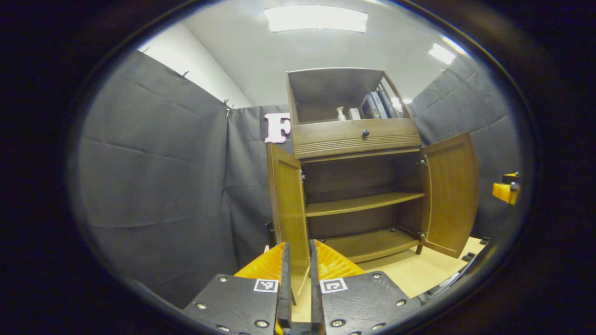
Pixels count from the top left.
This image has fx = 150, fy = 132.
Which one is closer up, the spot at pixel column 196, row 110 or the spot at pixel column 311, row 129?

spot at pixel column 311, row 129

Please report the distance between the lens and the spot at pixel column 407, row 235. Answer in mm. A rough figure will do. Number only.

369

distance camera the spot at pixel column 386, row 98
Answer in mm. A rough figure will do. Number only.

428

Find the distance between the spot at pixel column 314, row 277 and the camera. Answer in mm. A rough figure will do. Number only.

78

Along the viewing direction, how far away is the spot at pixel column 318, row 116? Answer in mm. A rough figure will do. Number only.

616

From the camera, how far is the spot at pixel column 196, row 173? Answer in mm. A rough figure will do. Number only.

554

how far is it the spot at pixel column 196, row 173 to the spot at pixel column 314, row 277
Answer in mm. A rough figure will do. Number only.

664

